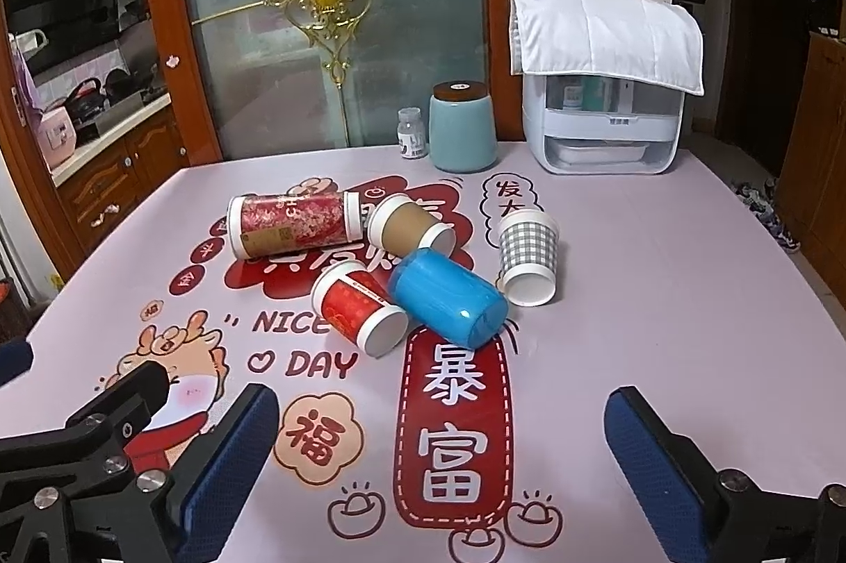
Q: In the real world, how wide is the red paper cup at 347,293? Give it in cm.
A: 5.8 cm
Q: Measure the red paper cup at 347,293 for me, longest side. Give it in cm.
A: 9.9 cm
